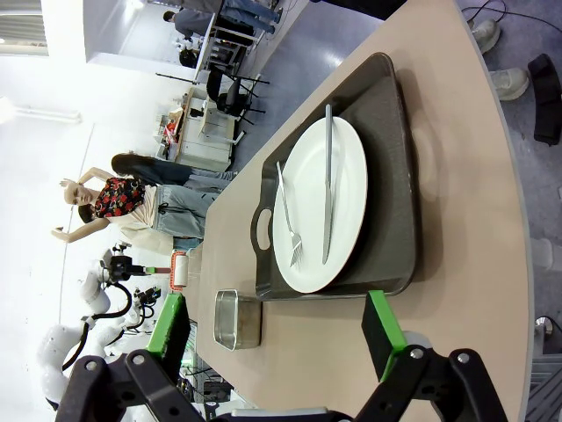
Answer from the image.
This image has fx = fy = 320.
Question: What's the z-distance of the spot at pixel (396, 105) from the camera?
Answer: 0.319 meters

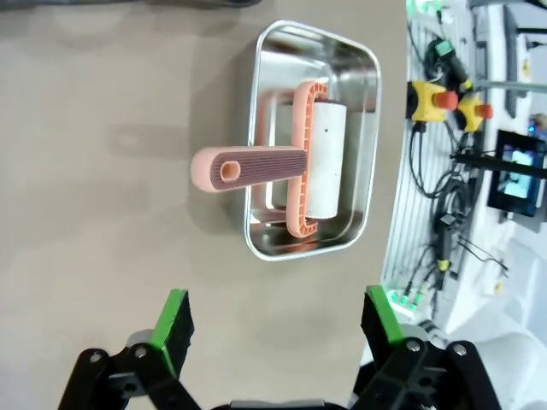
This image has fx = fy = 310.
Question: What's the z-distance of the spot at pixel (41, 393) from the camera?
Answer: 0.209 meters

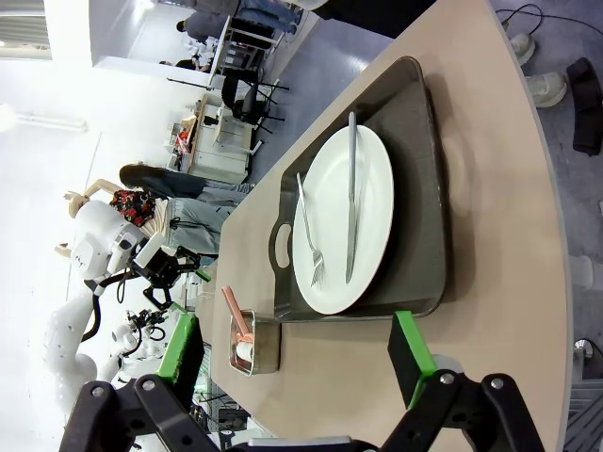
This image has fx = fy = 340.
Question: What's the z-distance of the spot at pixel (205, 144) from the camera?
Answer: 4.447 meters

